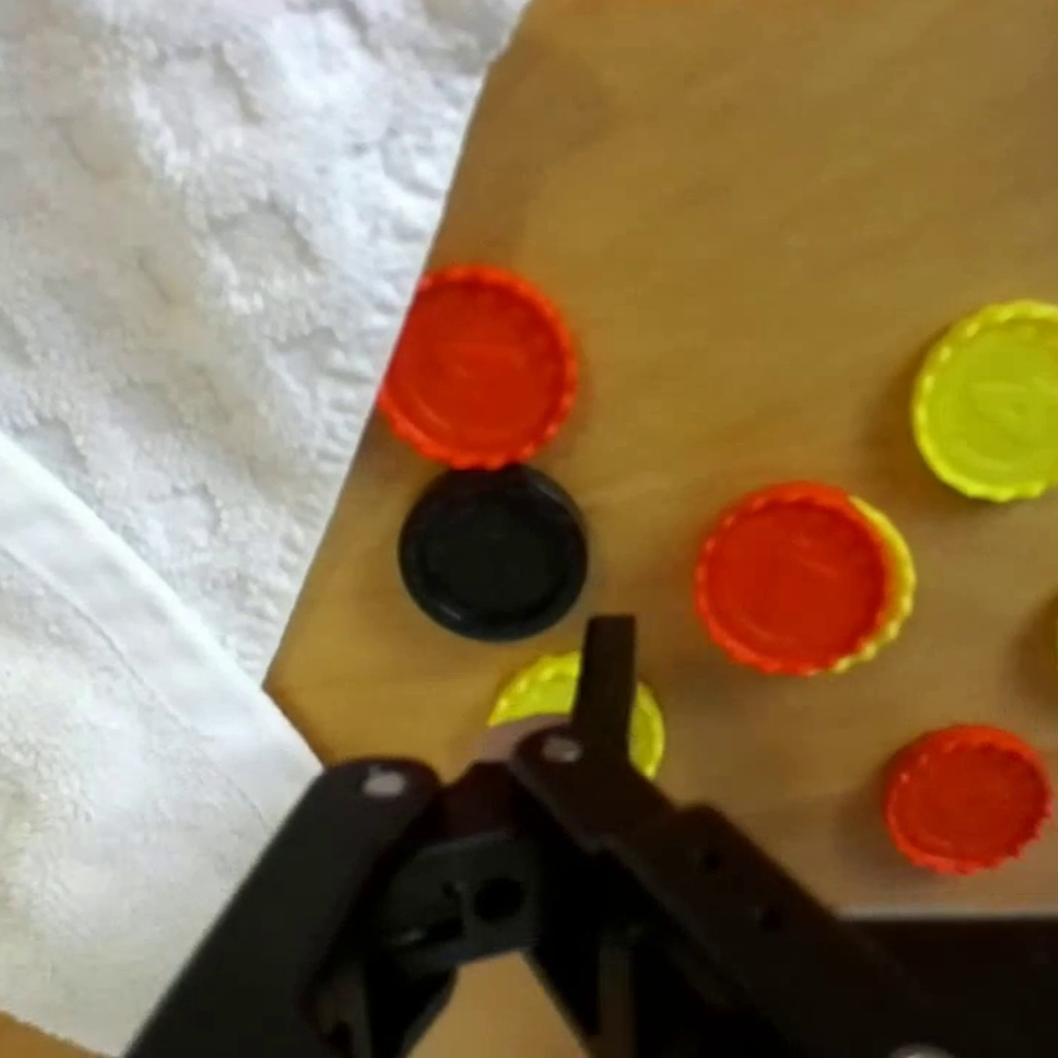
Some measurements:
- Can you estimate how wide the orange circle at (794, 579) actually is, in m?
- 0.033 m or so.
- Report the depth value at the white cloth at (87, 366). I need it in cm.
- I'd say 16.4 cm.
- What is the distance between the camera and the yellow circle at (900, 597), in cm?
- Close to 17.9 cm.
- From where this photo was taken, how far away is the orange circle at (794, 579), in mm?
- 183 mm or so.
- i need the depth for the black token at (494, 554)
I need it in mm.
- 181 mm.
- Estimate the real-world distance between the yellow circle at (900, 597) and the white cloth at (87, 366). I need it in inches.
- About 5.2 in.
